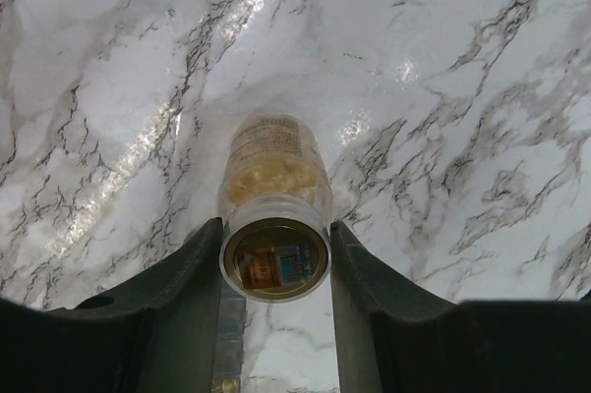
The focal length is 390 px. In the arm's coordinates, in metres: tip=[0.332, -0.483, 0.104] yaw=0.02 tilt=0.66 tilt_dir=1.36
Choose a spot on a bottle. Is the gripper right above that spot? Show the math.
Bottle: at (274, 193)
Spot straight below the gripper: (279, 226)
Error right in the image ≈ -0.002 m
Error up in the image ≈ 0.015 m
Image right, in the arm's axes = (cos(yaw), sin(yaw)) = (cos(0.02), sin(0.02)) = (1.000, 0.020)
Image up, in the arm's axes = (-sin(yaw), cos(yaw)) = (-0.020, 1.000)
Move = error right · image right + error up · image up = -0.002 · (1.000, 0.020) + 0.015 · (-0.020, 1.000) = (-0.002, 0.015) m
New position = tip + move = (0.332, -0.483) + (-0.002, 0.015) = (0.330, -0.468) m
Length of the move = √((-0.002)² + 0.015²) = 0.015 m
Lined up (within 0.02 m)? 0.015 < 0.02, so yes
